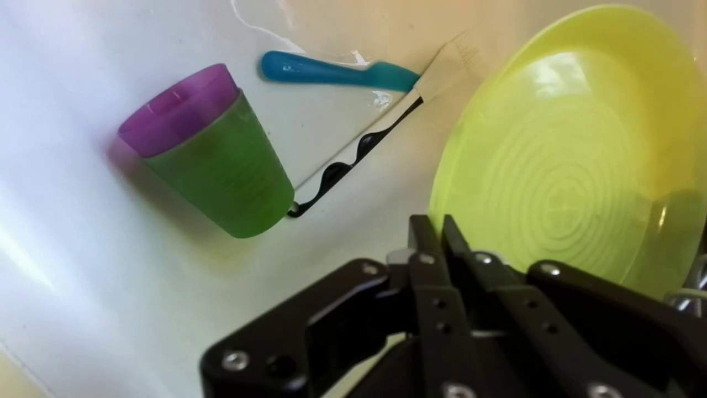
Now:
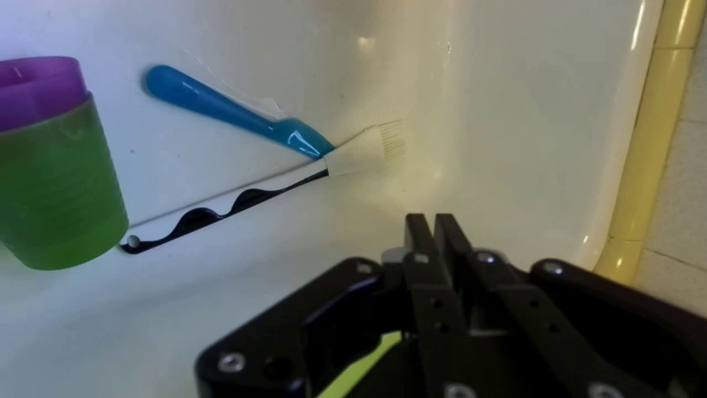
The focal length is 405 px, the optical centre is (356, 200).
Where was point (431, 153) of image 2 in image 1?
[507, 50]
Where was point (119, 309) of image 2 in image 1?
[302, 264]
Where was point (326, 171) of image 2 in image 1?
[420, 99]
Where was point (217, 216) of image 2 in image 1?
[348, 167]
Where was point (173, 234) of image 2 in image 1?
[320, 192]
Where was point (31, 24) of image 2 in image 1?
[173, 55]
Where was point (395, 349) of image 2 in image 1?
on the gripper
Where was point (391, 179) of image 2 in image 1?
[478, 88]
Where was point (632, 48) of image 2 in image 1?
out of view
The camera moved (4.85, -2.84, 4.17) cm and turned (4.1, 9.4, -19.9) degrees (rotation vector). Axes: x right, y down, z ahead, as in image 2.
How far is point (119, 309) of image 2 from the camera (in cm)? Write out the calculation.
Same point in image 1: (302, 264)
Lens distortion: small
Without the rotation = (302, 264) rotated by (-4.1, -9.4, 19.9) degrees = (207, 261)
Shift in x = 207 - 119 = 88 px
Pixels from centre = 207 - 356 = -149 px
Depth = (focal length * move right - pixels from centre * move ahead) / shift = (405 * 4.85 - (-149) * 4.17) / 88 = (1964.25 - (-621.33)) / 88 = 2585.58 / 88 = 29.4 cm
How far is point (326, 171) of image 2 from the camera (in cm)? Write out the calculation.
Same point in image 1: (420, 99)
Lens distortion: small
Without the rotation = (420, 99) rotated by (-4.1, -9.4, 19.9) degrees = (378, 146)
Shift in x = 378 - 326 = 52 px
Pixels from centre = 378 - 356 = 22 px
Depth = (focal length * move right - pixels from centre * move ahead) / shift = (405 * 4.85 - 22 * 4.17) / 52 = (1964.25 - 91.74) / 52 = 1872.51 / 52 = 36.0 cm
